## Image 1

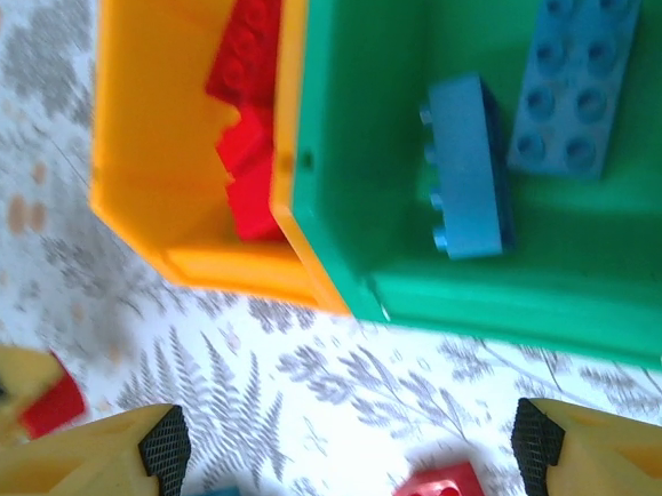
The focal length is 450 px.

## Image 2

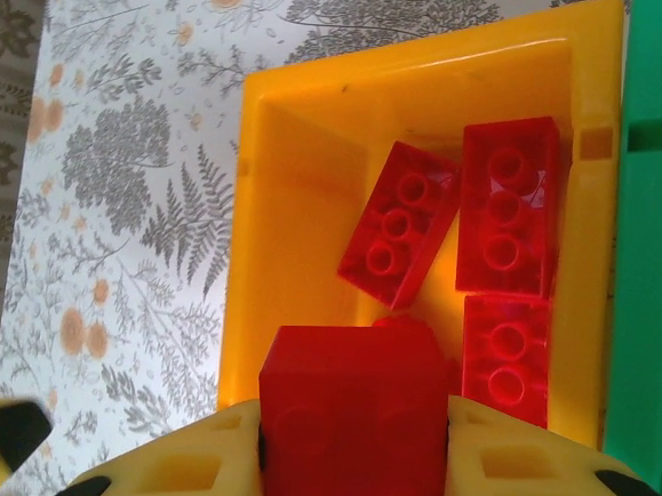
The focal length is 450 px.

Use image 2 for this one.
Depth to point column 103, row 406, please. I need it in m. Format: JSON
{"estimate_m": 0.349}
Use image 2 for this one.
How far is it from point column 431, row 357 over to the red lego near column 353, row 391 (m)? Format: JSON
{"estimate_m": 0.014}
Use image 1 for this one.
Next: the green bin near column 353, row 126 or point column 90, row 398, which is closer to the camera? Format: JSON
{"estimate": "green bin near column 353, row 126"}
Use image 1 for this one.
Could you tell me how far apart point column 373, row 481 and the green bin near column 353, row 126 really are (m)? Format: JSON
{"estimate_m": 0.168}
